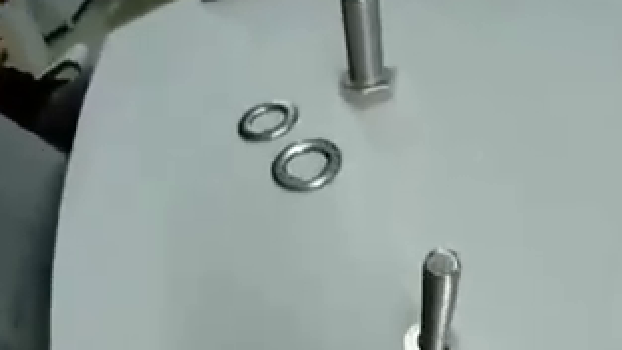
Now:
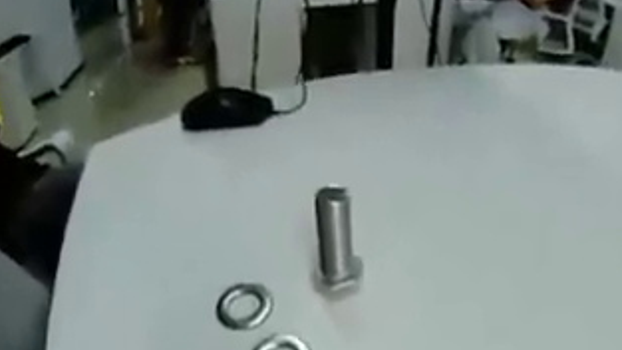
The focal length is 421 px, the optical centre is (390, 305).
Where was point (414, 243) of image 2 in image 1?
[448, 61]
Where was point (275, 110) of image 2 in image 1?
out of view
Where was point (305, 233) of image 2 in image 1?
[332, 58]
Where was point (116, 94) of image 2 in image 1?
[129, 9]
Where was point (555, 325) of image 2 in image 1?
[602, 136]
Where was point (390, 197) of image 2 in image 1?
[421, 27]
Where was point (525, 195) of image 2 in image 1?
[562, 30]
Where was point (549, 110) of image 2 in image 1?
out of view
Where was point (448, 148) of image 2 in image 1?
out of view
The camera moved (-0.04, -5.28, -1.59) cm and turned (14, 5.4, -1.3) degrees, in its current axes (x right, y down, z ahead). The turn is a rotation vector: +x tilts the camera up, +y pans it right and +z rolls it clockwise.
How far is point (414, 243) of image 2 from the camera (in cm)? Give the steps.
Same point in image 1: (448, 61)
Lens distortion: too large to triangulate
Depth by eye ≈ 29.0 cm
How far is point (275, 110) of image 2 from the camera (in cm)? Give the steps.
Same point in image 1: out of view, so can't triangulate
Depth by eye ≈ 43.3 cm
